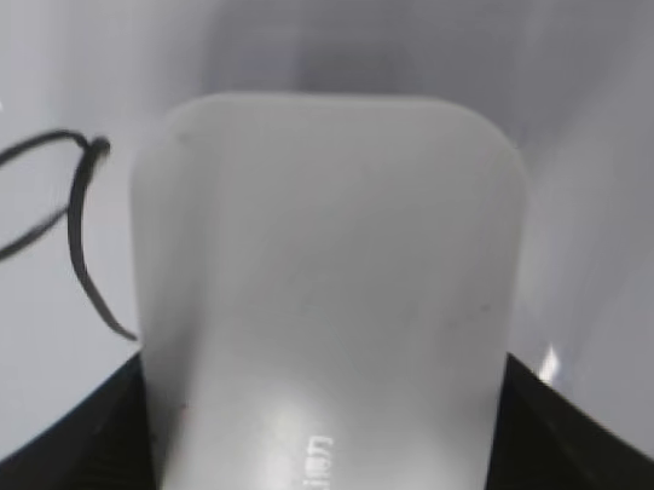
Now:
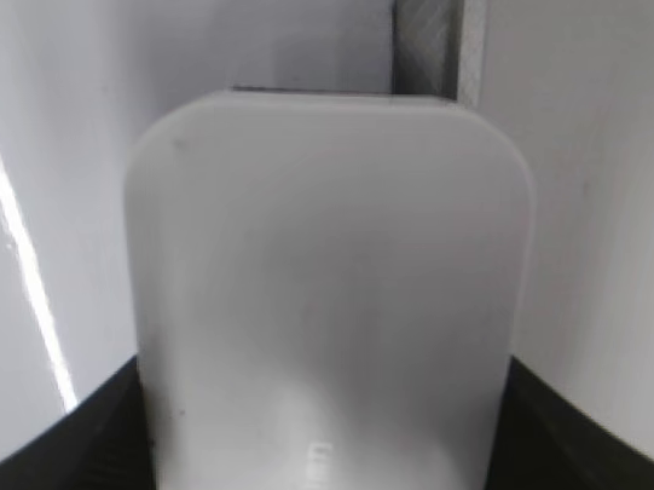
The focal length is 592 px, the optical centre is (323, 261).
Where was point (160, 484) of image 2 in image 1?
moved
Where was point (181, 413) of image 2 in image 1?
moved
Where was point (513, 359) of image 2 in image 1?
on the gripper
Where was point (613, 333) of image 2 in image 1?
out of view
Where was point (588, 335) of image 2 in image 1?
out of view
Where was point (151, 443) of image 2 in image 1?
on the gripper
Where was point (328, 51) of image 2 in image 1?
out of view
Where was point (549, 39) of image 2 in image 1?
out of view
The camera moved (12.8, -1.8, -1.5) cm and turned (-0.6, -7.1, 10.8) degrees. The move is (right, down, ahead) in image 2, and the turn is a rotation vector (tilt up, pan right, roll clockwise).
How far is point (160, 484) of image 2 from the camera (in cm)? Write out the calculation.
In image 1: it moved, so can't triangulate
Depth ≈ 10.6 cm
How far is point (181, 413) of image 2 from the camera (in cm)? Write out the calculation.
In image 1: it moved, so can't triangulate
Depth ≈ 10.0 cm
